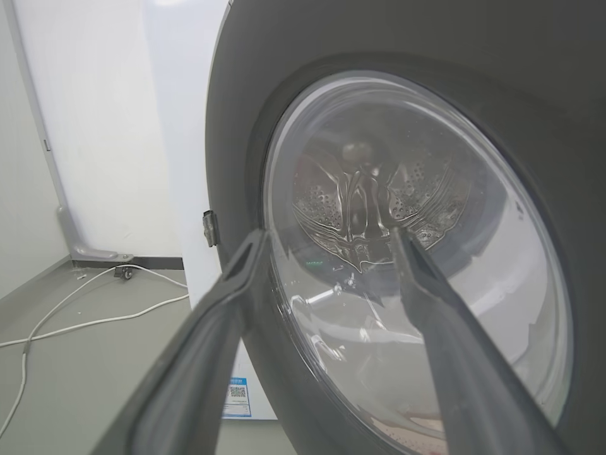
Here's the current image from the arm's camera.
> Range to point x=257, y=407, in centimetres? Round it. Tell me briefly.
Looks like 61 cm.
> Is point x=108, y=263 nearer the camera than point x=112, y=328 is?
no
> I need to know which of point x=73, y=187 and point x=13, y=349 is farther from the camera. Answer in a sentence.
Point x=73, y=187 sits farther back.
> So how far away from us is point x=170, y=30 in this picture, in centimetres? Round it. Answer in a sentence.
I'd say 36 cm.
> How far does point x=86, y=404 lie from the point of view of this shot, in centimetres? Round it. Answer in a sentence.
The depth is 72 cm.
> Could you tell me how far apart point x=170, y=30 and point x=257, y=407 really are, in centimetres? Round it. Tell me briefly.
About 63 cm, straight-line.
